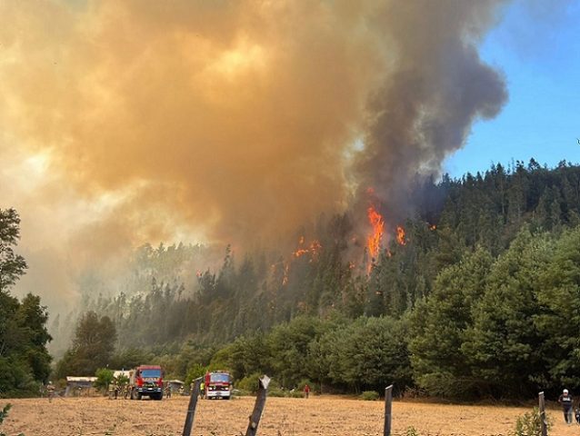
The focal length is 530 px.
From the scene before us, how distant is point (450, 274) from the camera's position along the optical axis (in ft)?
195

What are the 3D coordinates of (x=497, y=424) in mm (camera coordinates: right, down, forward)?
(12528, 12473, 32188)

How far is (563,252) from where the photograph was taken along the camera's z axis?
1752 inches

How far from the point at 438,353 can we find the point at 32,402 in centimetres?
4040

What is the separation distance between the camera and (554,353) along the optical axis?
46.6m

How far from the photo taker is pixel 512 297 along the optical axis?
48.5 m

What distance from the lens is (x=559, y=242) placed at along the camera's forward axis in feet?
158

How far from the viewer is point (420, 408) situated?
49.8 meters

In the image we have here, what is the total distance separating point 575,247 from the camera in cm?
4403

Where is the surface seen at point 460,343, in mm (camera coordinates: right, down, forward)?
(17187, 12695, 53812)

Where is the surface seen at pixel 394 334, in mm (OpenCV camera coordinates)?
(14677, 16471, 75250)

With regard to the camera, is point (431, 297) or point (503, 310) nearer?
point (503, 310)

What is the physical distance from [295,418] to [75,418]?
14085 mm

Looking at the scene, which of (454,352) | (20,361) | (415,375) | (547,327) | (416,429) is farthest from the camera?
(20,361)

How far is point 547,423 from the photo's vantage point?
21.8 m

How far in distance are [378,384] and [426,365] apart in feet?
71.7

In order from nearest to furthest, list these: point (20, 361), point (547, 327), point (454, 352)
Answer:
point (547, 327)
point (454, 352)
point (20, 361)

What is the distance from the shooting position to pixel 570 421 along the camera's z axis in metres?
32.9

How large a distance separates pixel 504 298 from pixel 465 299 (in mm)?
5443

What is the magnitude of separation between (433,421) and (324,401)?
121 ft

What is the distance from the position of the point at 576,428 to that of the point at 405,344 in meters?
43.5

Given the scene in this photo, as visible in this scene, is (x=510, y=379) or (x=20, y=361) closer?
(x=510, y=379)

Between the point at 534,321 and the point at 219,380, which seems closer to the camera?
the point at 534,321
